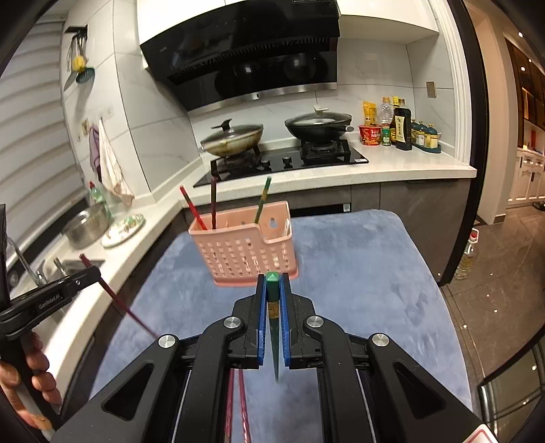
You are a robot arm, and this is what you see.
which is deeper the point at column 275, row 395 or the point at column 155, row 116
point at column 155, row 116
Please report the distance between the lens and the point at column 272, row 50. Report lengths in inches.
29
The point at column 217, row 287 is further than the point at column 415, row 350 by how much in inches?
8
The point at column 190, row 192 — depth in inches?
33
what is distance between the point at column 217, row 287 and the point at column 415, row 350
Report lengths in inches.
16
